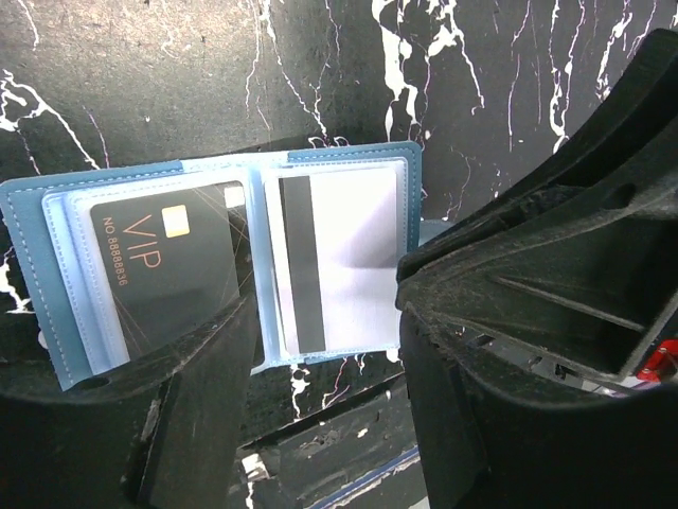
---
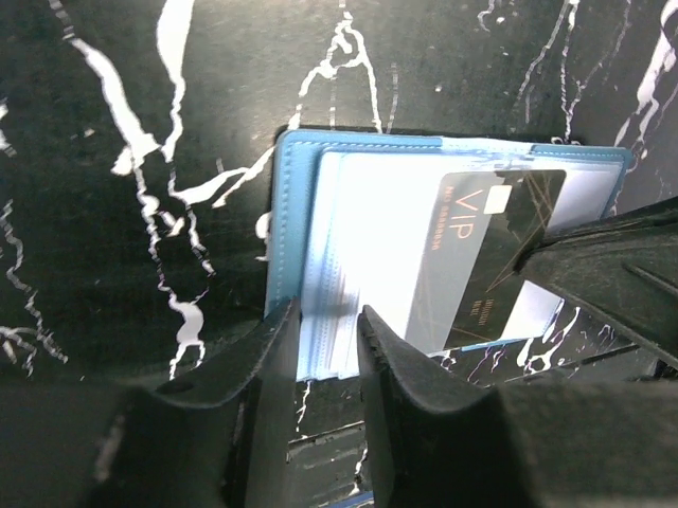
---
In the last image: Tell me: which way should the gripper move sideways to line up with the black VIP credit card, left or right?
Right.
